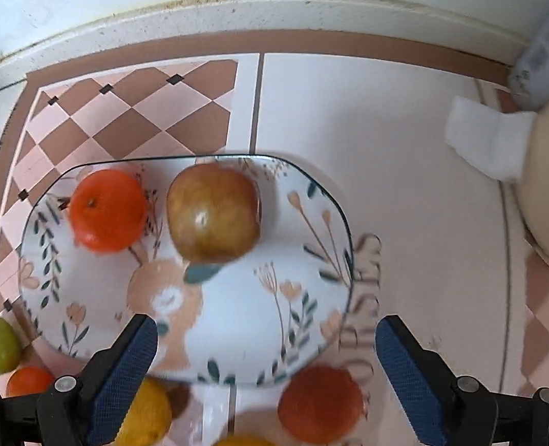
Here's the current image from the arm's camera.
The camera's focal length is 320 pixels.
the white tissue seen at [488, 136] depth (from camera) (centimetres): 23.3
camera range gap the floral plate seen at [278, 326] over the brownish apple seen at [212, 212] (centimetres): 3.7
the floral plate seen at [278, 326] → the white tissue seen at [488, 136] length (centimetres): 24.6
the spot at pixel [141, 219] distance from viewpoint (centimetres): 21.1
